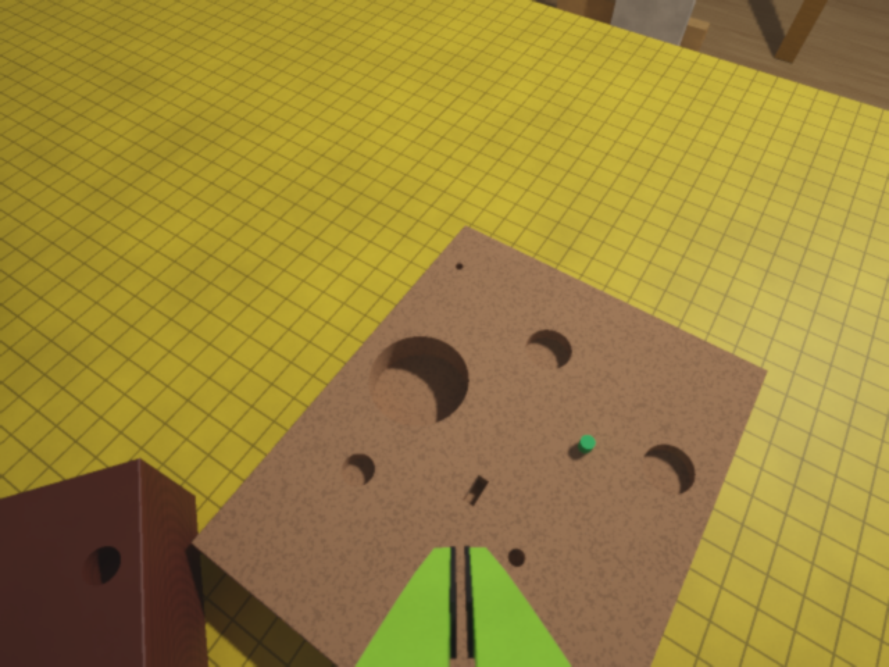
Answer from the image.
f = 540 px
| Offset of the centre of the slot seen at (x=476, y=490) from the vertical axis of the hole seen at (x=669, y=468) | 9cm |
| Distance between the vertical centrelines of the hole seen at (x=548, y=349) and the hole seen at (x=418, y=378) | 7cm |
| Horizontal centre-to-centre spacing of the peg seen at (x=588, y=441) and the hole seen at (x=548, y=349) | 5cm |
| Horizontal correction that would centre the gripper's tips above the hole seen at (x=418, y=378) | 10cm |
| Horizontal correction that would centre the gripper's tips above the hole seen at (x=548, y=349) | 13cm |
